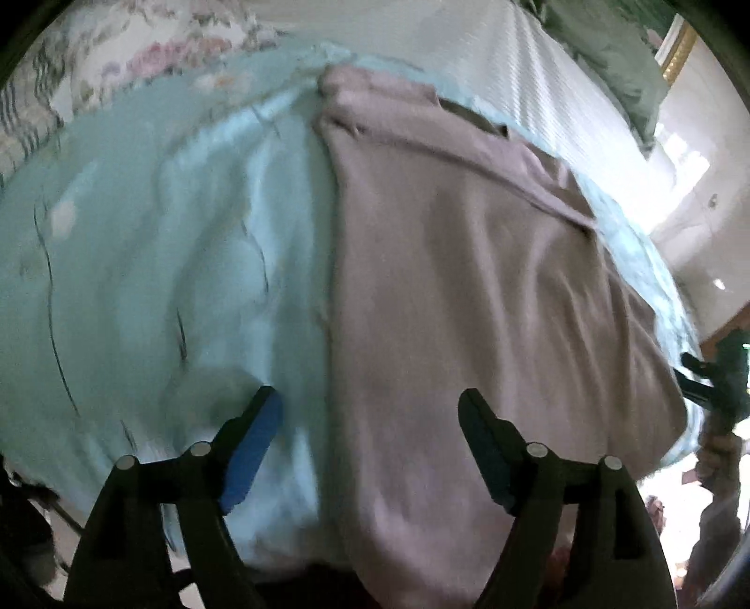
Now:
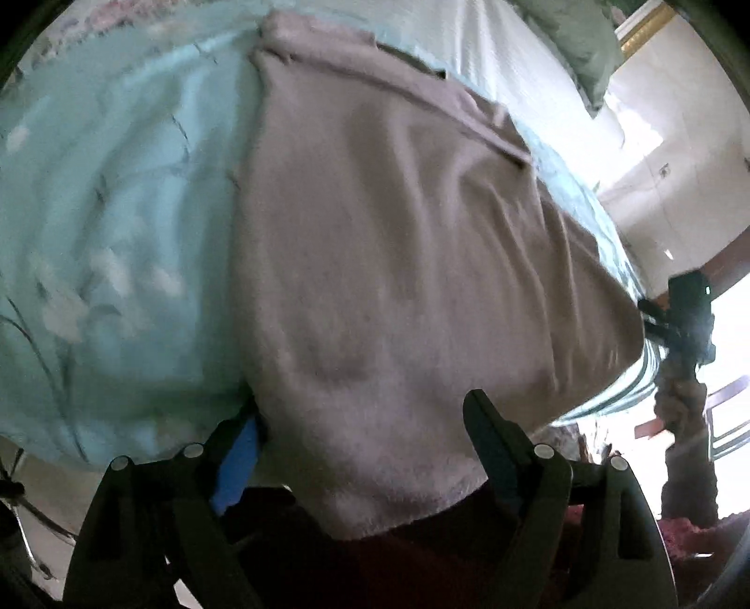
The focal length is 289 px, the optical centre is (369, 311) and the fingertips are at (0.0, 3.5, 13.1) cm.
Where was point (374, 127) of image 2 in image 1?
[453, 222]
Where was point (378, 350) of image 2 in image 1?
[453, 475]
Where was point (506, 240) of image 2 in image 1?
[576, 345]
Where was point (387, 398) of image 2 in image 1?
[455, 519]
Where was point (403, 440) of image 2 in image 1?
[465, 551]
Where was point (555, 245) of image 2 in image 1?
[619, 334]
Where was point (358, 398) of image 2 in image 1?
[431, 523]
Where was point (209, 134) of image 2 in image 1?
[287, 249]
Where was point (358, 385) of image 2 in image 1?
[433, 511]
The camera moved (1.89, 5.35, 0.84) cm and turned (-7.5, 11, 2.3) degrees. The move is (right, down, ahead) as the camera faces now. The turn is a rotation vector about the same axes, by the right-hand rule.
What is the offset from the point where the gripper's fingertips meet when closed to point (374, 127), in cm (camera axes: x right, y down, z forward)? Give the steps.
Match in image 1: (453, 222)
Lens distortion: too large to triangulate
Depth by eye ≈ 20.0 cm
Right of the camera ≈ 0.4 cm
Down from the camera ≈ -14.9 cm
Offset = (right, down, depth) − fingertips = (0.4, -14.9, 20.0) − (0.0, 3.5, 13.1) = (0.4, -18.4, 6.9) cm
Between the fingers? no
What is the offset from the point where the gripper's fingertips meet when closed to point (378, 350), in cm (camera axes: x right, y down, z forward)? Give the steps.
Match in image 1: (453, 475)
Lens distortion: too large to triangulate
Depth by eye ≈ 12.0 cm
Right of the camera = (x − centre x) × depth ÷ focal length = (378 − 369) × 12.0 ÷ 289 = 0.4 cm
Down from the camera = (y − centre y) × depth ÷ focal length = (350 − 311) × 12.0 ÷ 289 = 1.6 cm
Offset = (right, down, depth) − fingertips = (0.4, 1.6, 12.0) − (0.0, 3.5, 13.1) = (0.4, -1.9, -1.1) cm
Between the fingers? no
